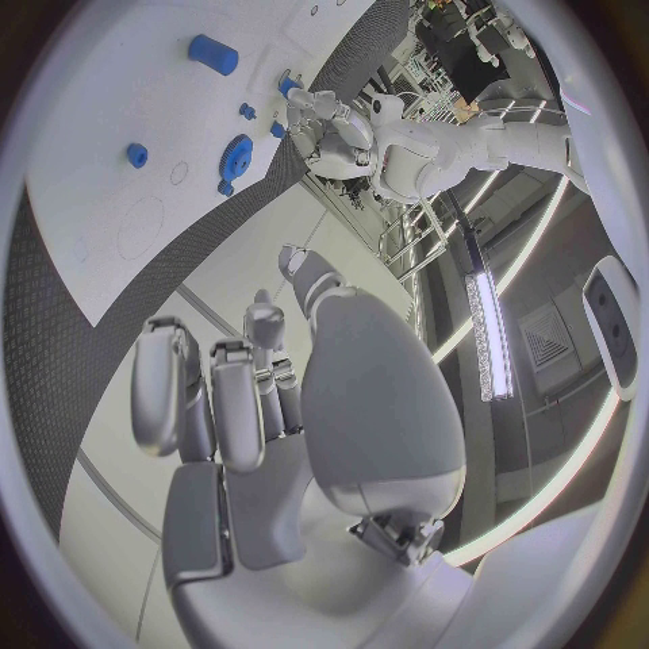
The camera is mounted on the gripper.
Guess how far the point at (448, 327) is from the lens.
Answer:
The point at (448, 327) sits about 218.4 cm away.
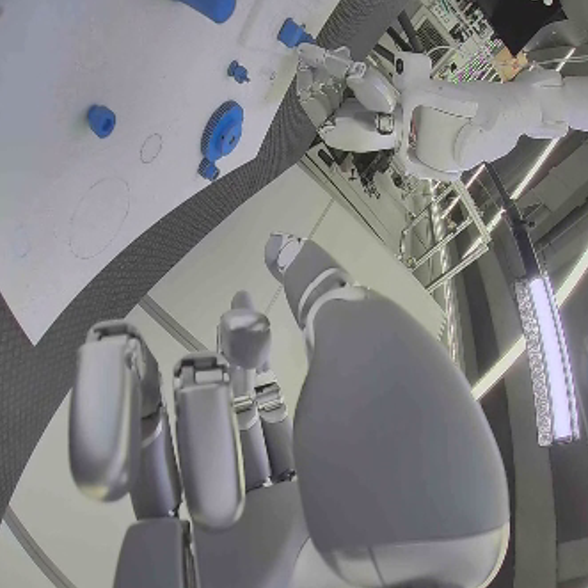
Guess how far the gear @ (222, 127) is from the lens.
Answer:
The gear @ (222, 127) sits about 24.8 cm away.
